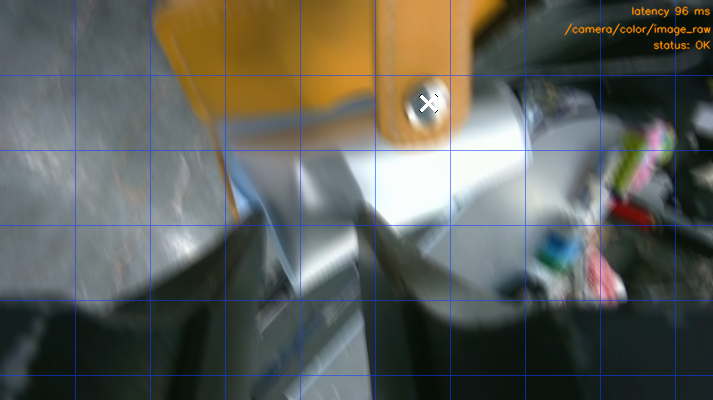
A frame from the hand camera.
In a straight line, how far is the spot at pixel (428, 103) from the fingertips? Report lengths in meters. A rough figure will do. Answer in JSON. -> {"value_m": 0.07}
